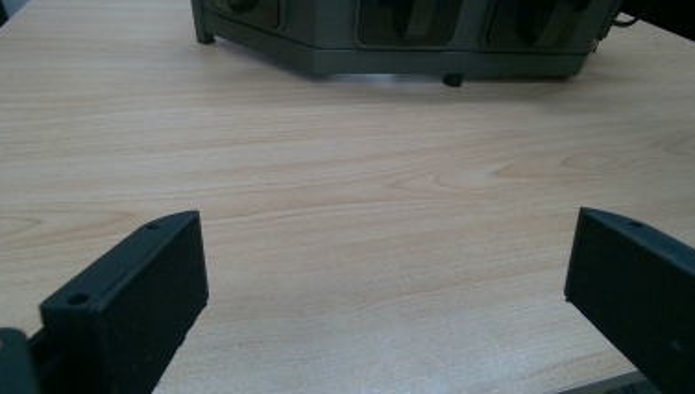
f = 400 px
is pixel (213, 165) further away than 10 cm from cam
Yes

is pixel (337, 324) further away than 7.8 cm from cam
Yes

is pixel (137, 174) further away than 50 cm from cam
No

